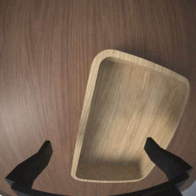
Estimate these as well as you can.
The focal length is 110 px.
(1) So how much further back is the spot at (146, 131) than the spot at (139, 17), then? Reply in plain English.
Solution: About 0.044 m.
(2) Report the depth value at the spot at (91, 162). Reply in plain English.
Solution: About 0.168 m from the camera.
(3) How far off is the tray at (126, 117) from whoever took this picture? Reply in plain English.
Solution: The camera is 0.149 m from the tray at (126, 117).
(4) What's the length of the vector from the spot at (101, 140) to the spot at (91, 162)? Reply in plain English.
Solution: It's about 0.054 m.
(5) Based on this photo, what's the distance between the tray at (126, 117) and the spot at (157, 135)? Reply in plain English.
Solution: Somewhere around 0.065 m.
(6) I want to know how far the spot at (153, 75) is from the camera. Reply in plain English.
Solution: About 0.137 m from the camera.
(7) Does the spot at (157, 135) appear deeper in the image than the spot at (31, 36)? True or false?
Solution: True.
